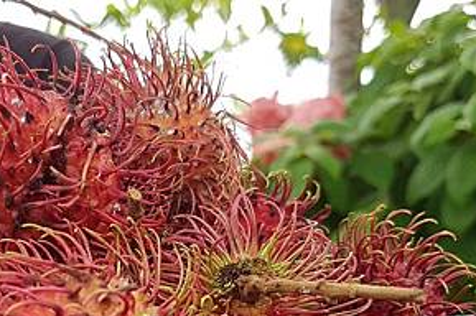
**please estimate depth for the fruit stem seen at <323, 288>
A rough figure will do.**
around 388 millimeters

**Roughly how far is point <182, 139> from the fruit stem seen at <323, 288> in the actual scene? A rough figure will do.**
around 67 millimeters

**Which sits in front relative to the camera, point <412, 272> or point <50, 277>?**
point <50, 277>

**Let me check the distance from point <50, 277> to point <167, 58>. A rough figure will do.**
around 99 millimeters

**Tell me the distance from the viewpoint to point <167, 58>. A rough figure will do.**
around 442 millimeters

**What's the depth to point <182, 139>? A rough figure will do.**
around 431 millimeters

